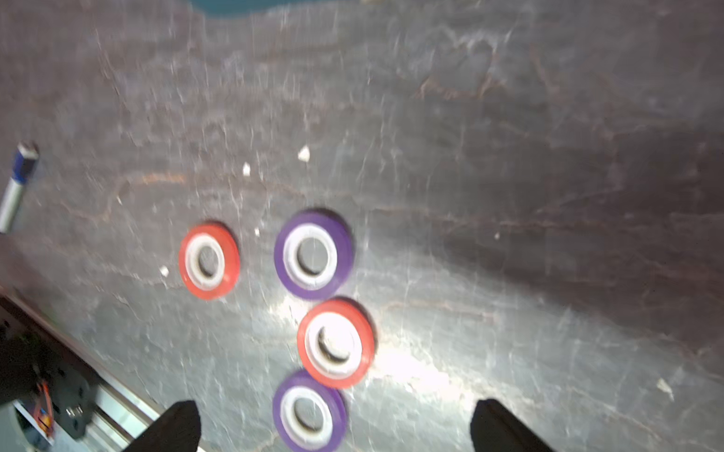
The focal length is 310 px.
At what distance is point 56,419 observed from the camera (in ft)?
0.935

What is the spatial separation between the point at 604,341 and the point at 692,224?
61 millimetres

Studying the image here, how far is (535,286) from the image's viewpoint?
17.3 centimetres

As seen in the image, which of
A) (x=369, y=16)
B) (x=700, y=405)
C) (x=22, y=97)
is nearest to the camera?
(x=700, y=405)

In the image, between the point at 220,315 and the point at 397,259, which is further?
the point at 220,315

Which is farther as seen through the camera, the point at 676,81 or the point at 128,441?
the point at 128,441

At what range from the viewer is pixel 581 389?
16.8 cm

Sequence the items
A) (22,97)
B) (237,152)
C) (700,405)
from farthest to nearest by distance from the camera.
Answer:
(22,97), (237,152), (700,405)

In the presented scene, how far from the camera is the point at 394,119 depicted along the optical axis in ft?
0.636

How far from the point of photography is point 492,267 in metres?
0.179

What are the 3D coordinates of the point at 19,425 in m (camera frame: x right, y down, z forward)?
(-0.367, 0.200, 0.291)

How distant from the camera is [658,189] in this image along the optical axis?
15.9 centimetres

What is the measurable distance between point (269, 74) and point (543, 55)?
0.539 ft

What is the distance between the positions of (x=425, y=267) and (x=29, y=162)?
0.415 meters

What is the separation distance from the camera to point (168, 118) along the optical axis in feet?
0.816

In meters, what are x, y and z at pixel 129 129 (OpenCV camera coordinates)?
(-0.208, -0.081, 0.264)

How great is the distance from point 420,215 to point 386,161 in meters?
0.036

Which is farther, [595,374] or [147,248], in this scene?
[147,248]

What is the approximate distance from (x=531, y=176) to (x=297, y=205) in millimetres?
139

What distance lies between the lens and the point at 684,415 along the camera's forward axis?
6.16 inches

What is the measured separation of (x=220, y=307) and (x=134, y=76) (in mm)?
203

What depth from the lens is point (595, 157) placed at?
0.166 m

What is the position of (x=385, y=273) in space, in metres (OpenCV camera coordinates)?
(0.014, 0.028, 0.197)
